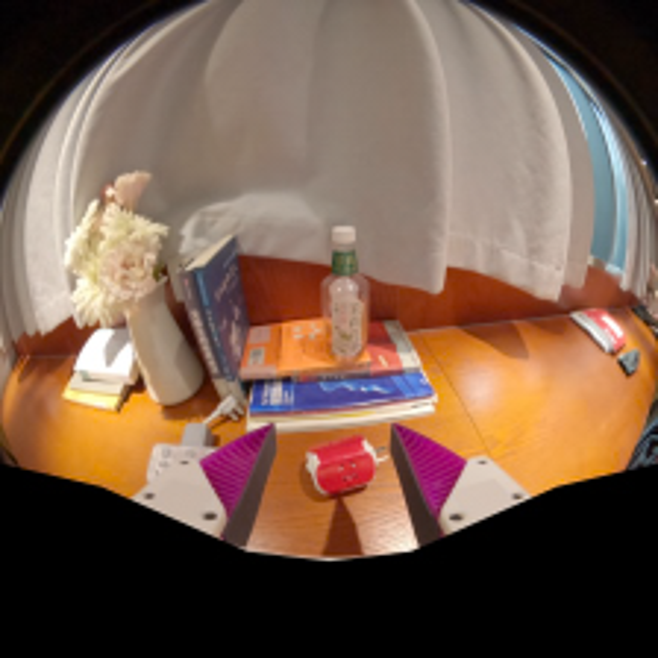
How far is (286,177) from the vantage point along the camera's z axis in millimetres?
392

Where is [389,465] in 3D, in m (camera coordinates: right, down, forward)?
(0.079, 0.183, 0.301)

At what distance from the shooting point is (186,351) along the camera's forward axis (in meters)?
0.405

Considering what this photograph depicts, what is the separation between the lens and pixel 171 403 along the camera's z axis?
38.6cm

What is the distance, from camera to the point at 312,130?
341 millimetres

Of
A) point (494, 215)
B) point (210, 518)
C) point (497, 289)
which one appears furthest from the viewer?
point (497, 289)

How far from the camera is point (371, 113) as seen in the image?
275 mm

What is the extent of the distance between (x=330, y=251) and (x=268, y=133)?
0.245 m

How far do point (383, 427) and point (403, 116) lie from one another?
45.1cm

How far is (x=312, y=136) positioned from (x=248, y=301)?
0.335 m

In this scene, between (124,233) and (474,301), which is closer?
(124,233)

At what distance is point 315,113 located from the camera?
1.049 ft

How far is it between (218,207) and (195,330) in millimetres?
229

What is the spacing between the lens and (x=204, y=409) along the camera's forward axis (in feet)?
1.277

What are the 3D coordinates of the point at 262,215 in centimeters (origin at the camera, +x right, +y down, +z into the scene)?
(-11.4, -19.2, 40.0)

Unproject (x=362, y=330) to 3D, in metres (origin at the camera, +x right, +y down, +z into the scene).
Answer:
(0.048, 0.003, 0.372)

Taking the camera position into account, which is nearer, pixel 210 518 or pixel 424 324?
pixel 210 518

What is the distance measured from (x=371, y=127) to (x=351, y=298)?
26.5cm

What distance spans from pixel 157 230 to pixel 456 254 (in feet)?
1.709

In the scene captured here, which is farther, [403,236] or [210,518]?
[403,236]

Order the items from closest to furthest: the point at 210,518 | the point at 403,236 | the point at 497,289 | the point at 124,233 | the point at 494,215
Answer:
the point at 210,518
the point at 124,233
the point at 403,236
the point at 494,215
the point at 497,289

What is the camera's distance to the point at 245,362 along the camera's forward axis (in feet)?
1.355

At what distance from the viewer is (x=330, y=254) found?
0.437 meters
